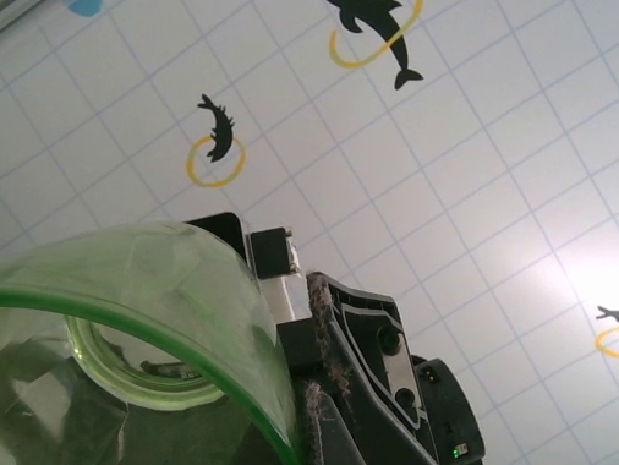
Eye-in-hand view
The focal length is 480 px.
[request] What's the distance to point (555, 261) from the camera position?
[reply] 26.4 in
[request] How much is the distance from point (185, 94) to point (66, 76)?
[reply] 6.0 in
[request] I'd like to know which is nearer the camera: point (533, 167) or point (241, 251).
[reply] point (241, 251)
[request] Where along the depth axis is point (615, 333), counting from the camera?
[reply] 27.1 in
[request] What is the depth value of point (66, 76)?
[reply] 23.9 in
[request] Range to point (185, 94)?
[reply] 24.3 in
